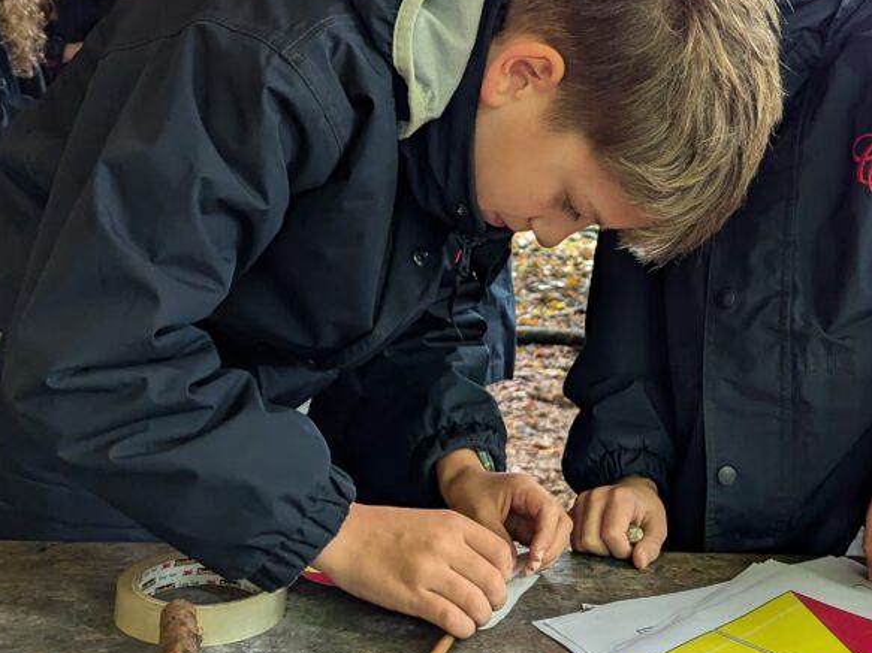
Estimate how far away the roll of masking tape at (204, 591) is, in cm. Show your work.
Endpoints: (114, 597), (285, 607)
Physical size ≈ 17.2 cm
Apparent size = √((285 - 114)² + (607 - 597)²) = 171 px
Focal length ≈ 1160 px
Depth = focal length × physical size / apparent size = 1160 × 17.2 / 171 = 116.7 cm
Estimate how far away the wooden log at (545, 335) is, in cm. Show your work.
Endpoints: (515, 336), (584, 338)
Physical size ≈ 33.3 cm
Apparent size = √((584 - 515)² + (338 - 336)²) = 69 px
Depth = focal length × physical size / apparent size = 1160 × 33.3 / 69 = 559.8 cm
